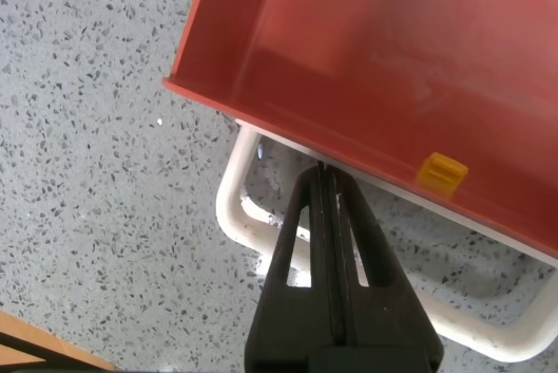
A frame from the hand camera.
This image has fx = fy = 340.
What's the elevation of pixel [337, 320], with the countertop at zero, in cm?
10.1 cm
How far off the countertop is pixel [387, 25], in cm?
0.0 cm
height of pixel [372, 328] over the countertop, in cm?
10.3 cm
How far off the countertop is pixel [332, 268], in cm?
8.8 cm
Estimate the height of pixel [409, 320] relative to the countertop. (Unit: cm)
10.0 cm
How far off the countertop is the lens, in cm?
16.6 cm
